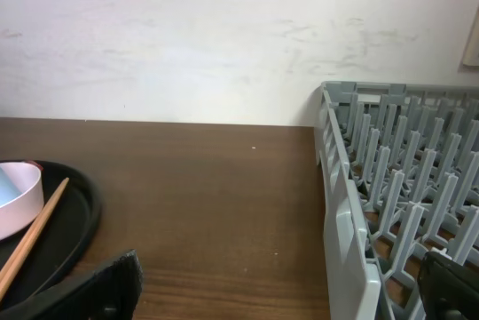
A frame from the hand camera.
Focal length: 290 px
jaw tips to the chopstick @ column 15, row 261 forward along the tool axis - 0.14 m.
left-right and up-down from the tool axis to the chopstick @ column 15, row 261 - Left by 0.26 m and down by 0.14 m.
